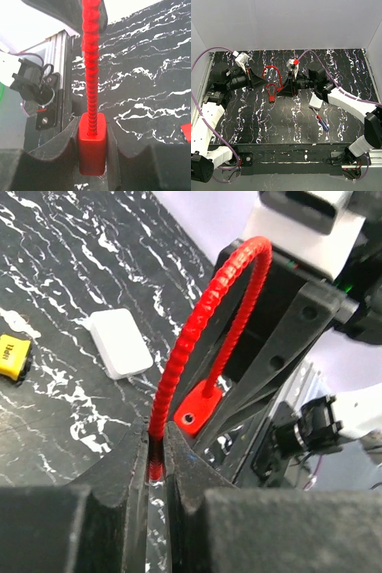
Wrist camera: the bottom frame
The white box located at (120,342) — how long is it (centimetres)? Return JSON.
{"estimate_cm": 10.9}

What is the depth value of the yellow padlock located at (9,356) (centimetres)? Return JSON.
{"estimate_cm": 40.8}

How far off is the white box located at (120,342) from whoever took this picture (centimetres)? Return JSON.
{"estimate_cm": 51.7}

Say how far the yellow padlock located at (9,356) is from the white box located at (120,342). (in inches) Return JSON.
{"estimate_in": 6.4}

